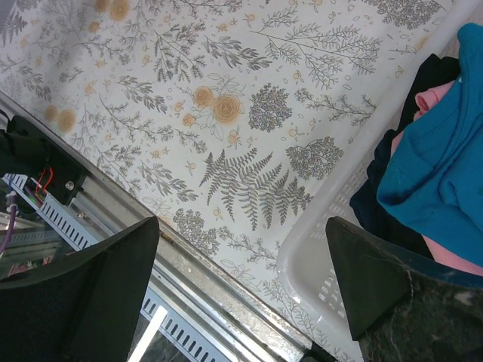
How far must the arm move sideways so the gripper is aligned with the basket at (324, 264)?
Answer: Roughly 8.5 cm right for the basket at (324, 264).
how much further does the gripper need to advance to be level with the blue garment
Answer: Around 6.0 cm forward.
